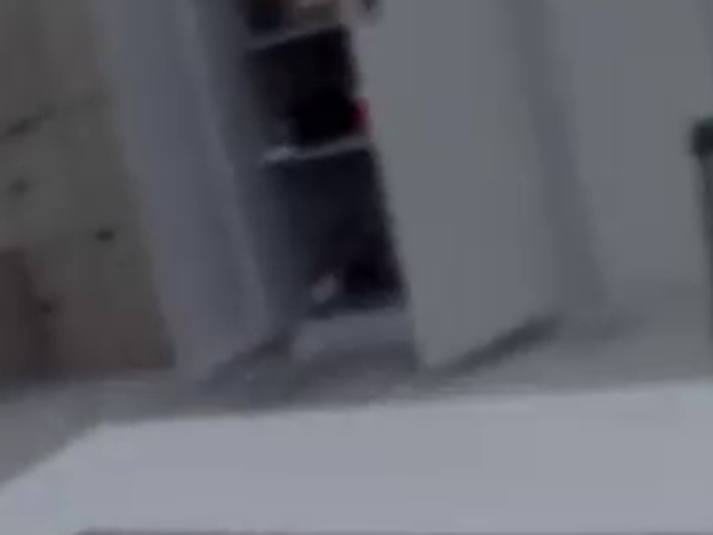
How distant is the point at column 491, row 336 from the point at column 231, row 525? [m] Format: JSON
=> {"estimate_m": 2.96}
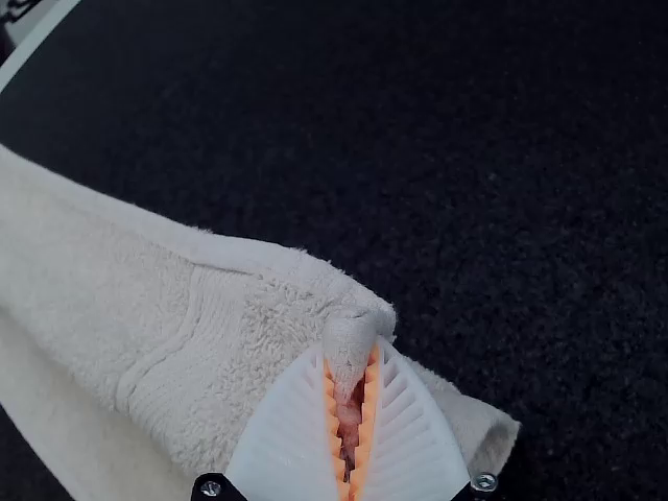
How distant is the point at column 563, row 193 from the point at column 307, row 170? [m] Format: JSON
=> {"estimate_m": 0.11}
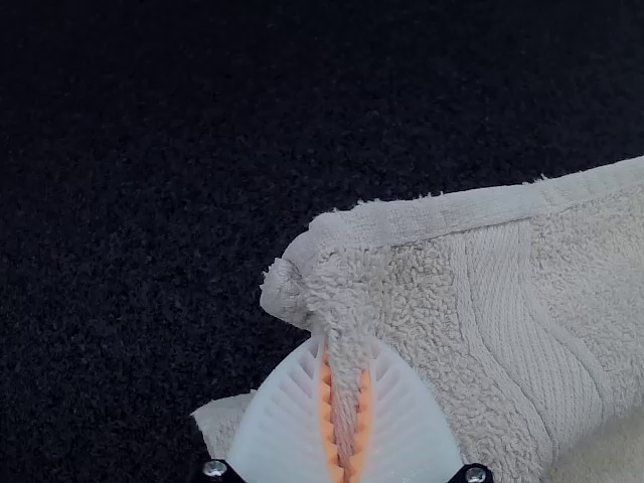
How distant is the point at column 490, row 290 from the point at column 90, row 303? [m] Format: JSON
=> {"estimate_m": 0.14}
